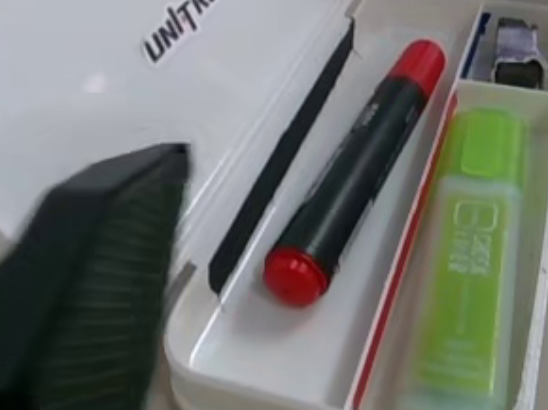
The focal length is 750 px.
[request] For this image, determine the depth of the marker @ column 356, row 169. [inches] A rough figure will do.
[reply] about 9in
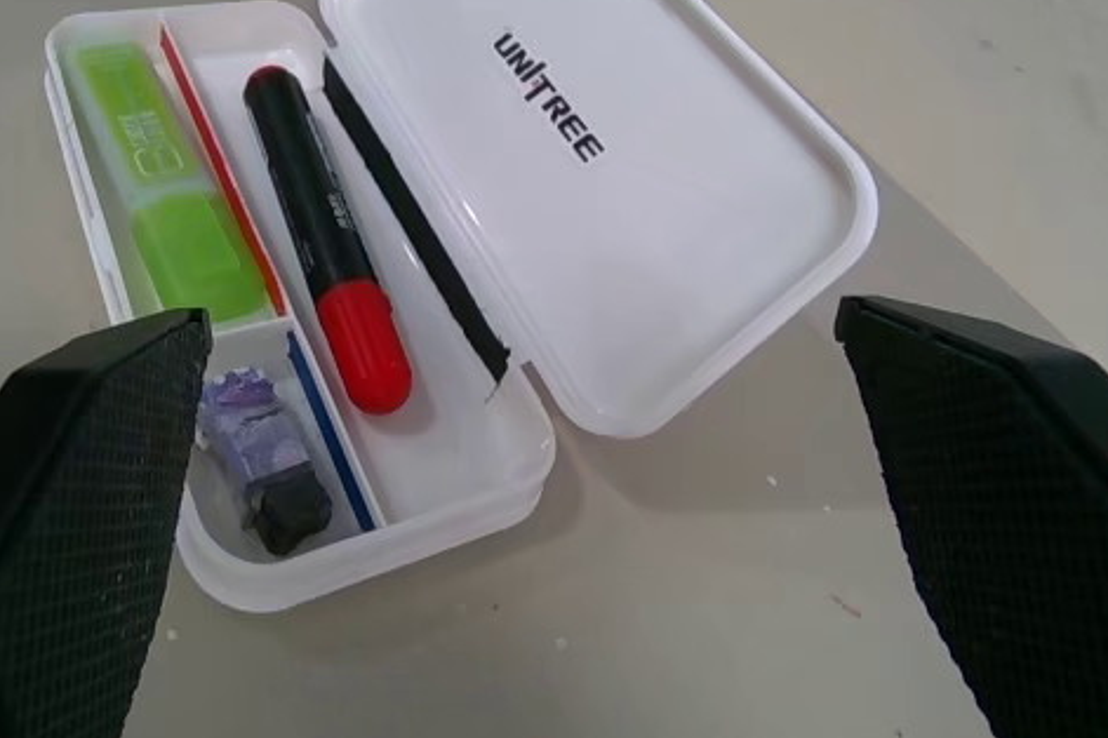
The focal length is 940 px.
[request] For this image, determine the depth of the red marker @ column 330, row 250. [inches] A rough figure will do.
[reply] about 10in
